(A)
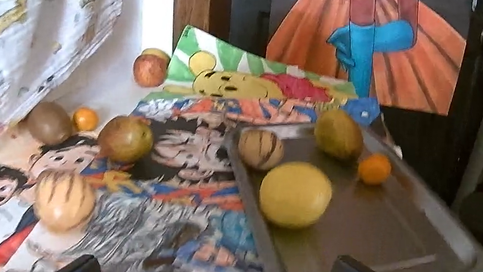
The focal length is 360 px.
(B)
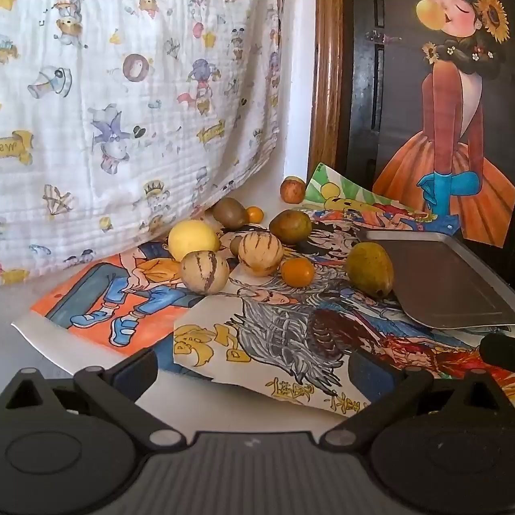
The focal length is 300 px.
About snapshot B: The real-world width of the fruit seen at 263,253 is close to 51 millimetres.
